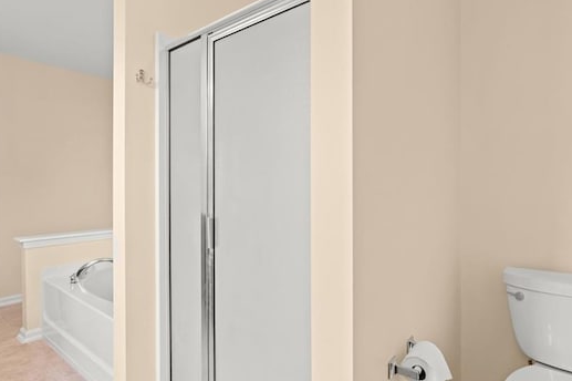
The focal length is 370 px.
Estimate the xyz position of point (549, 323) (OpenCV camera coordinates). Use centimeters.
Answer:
(107, 54, 143)

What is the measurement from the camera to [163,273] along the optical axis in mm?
1812

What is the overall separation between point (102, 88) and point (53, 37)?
4.09ft

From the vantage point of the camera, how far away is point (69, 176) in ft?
14.5

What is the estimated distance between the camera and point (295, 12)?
1.31m

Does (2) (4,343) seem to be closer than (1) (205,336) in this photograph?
No

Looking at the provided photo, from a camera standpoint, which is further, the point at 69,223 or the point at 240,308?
the point at 69,223

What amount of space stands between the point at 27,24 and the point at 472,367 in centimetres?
408

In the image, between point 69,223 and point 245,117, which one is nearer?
point 245,117

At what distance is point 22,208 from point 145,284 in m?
3.12

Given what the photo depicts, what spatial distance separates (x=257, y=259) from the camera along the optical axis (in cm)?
142

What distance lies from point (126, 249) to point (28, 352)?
183cm

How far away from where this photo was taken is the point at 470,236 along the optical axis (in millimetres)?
1778

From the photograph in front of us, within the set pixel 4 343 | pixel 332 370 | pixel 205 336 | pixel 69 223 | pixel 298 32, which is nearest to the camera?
pixel 332 370

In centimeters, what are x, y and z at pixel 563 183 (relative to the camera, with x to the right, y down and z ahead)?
(120, -3, 152)

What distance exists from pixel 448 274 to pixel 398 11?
114 cm

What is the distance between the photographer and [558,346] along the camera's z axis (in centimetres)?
141

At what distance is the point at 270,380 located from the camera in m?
1.39

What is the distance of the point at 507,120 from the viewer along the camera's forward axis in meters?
1.66

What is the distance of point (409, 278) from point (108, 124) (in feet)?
15.0

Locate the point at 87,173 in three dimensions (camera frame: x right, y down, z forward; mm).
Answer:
(-2331, -204, 4571)

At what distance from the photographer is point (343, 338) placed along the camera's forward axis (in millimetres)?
913

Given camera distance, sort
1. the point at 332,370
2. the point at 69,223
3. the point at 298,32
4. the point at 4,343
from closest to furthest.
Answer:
the point at 332,370
the point at 298,32
the point at 4,343
the point at 69,223
